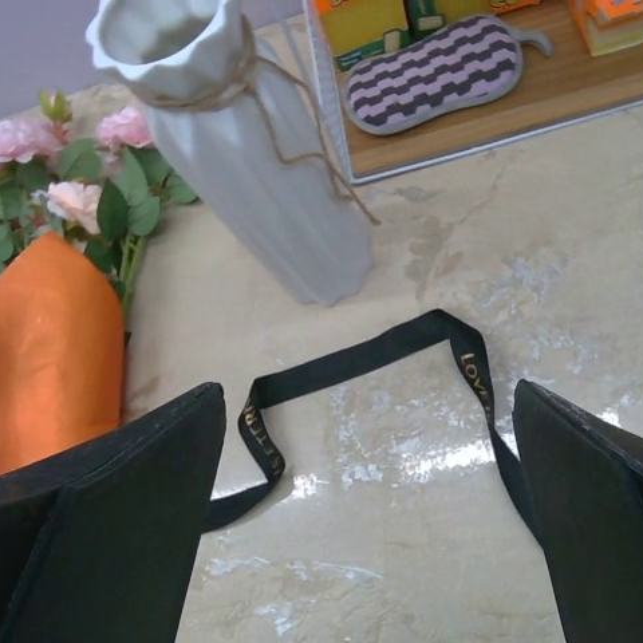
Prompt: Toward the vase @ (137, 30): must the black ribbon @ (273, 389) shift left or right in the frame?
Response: left

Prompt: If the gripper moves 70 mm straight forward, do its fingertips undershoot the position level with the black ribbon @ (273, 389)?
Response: Yes.

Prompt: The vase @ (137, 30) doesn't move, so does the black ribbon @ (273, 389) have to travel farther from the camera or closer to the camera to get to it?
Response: closer

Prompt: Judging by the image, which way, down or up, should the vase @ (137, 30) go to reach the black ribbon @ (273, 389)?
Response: down

